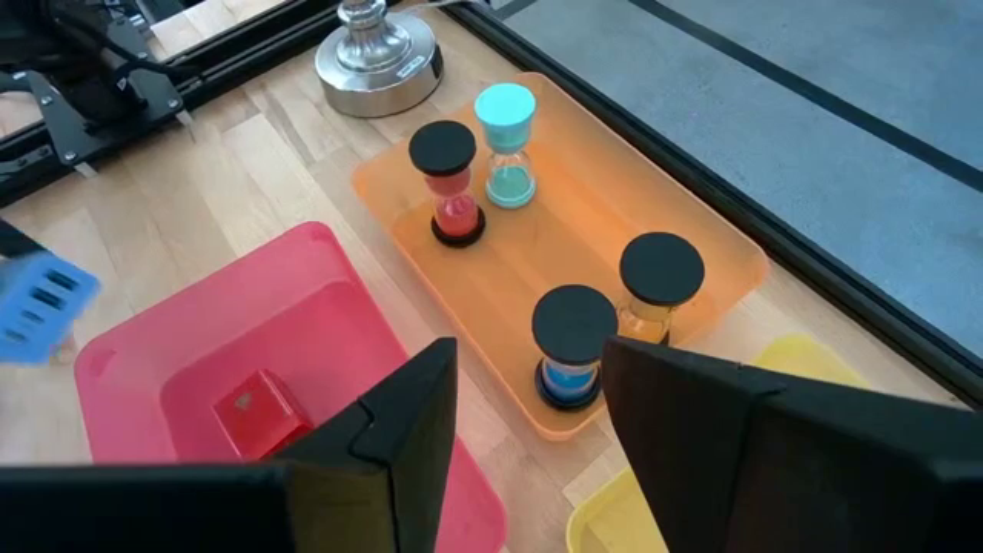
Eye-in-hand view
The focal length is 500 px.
fingertip proximity the orange tray at (550,245) or the yellow tray at (612,527) = the yellow tray
